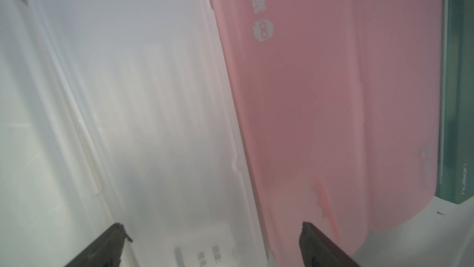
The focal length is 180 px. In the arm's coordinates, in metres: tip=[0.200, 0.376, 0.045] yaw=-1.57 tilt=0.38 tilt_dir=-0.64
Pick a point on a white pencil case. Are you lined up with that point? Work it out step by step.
White pencil case: pixel (131, 92)
Going straight down, the gripper lands at: (206, 202)
Gap right in the picture ~ -0.041 m
Gap up in the picture ~ 0.064 m
Picture right, in the arm's axes = (cos(yaw), sin(yaw)) = (cos(-1.57), sin(-1.57)) = (0.001, -1.000)
Picture up, in the arm's axes = (-sin(yaw), cos(yaw)) = (1.000, 0.001)
Move = gap right * picture right + gap up * picture up = -0.041 * (0.001, -1.000) + 0.064 * (1.000, 0.001) = (0.064, 0.041) m
Goal = tip + move = (0.200, 0.376) + (0.064, 0.041) = (0.264, 0.417) m
Length of the move = sqrt(0.064**2 + 0.041**2) = 0.076 m
Lined up (within 0.02 m)? 0.076 >= 0.02, so no
